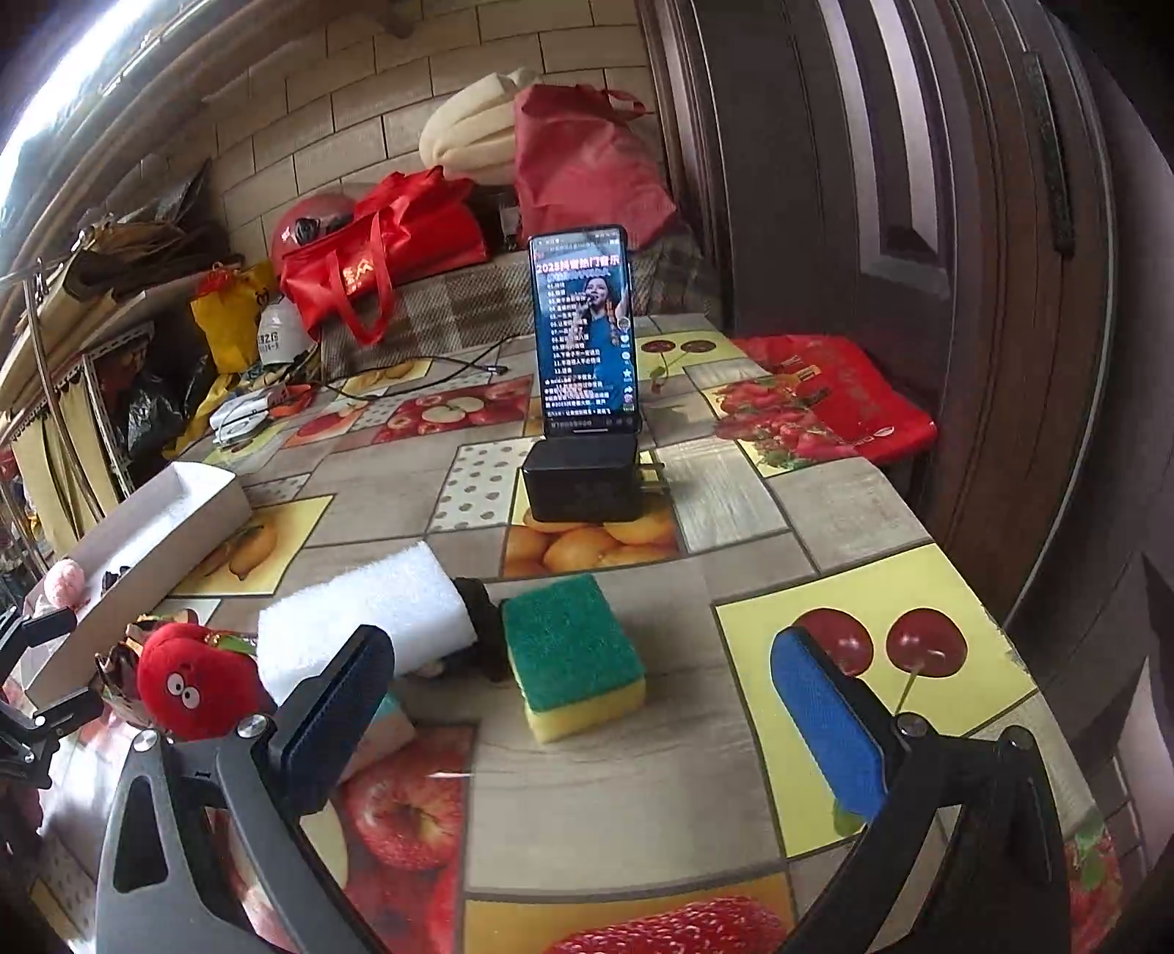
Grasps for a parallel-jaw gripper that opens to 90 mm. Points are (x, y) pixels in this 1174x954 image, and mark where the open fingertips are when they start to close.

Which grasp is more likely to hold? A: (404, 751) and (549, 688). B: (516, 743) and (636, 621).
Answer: B

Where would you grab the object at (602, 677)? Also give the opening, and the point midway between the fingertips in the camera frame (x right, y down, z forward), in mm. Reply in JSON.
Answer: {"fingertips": [[496, 688], [646, 636]], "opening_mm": 65, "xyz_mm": [-4, 67, 174]}

